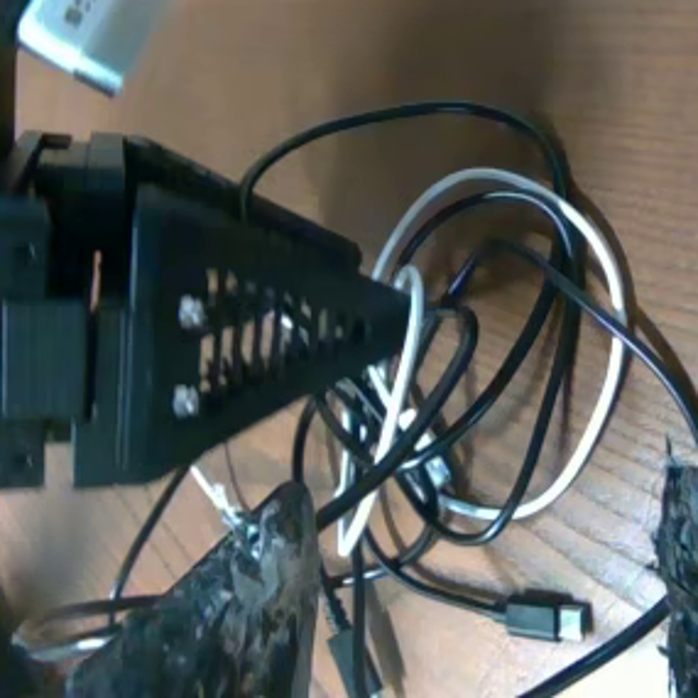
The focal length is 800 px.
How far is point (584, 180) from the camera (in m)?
0.226
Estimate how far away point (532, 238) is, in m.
0.236
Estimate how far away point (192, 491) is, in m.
0.343
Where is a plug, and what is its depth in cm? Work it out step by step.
Location: (549, 618)
Edge pixels: (505, 617), (589, 617)
Span in the image = 589 - 505 = 84 px
True span ≈ 2.3 cm
Depth = focal length × true span / span in the image = 800 × 2.3 / 84 = 21.9 cm
